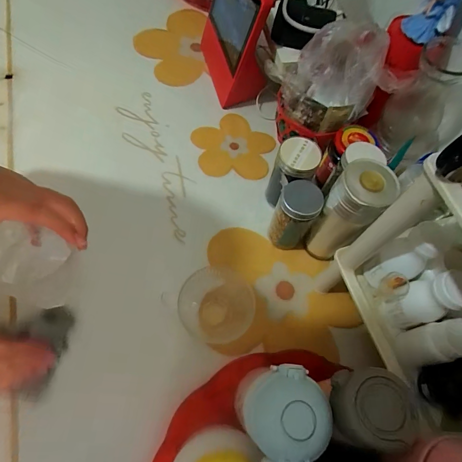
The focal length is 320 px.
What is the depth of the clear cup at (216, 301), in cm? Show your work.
Endpoints: (216, 267), (216, 345)
Physical size ≈ 11.4 cm
Size in pixels = 345 − 267 = 78 px
Distance from the camera = focal length × physical size / size in pixels = 320 × 11.4 / 78 = 46.8 cm
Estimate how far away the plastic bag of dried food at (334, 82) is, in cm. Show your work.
Endpoints: (370, 21), (315, 132)
Physical size ≈ 19.3 cm
Size in pixels = √((370 − 315)² + (132 − 21)²) = 124 px
Distance from the camera = focal length × physical size / size in pixels = 320 × 19.3 / 124 = 49.8 cm
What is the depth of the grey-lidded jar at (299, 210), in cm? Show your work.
Endpoints: (308, 180), (283, 249)
Physical size ≈ 11.2 cm
Size in pixels = √((308 − 283)² + (249 − 180)²) = 73 px
Distance from the camera = focal length × physical size / size in pixels = 320 × 11.2 / 73 = 49.1 cm
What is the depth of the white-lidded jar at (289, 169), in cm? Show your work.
Endpoints: (297, 136), (274, 207)
Physical size ≈ 12.0 cm
Size in pixels = √((297 − 274)² + (207 − 136)²) = 75 px
Distance from the camera = focal length × physical size / size in pixels = 320 × 12.0 / 75 = 51.2 cm
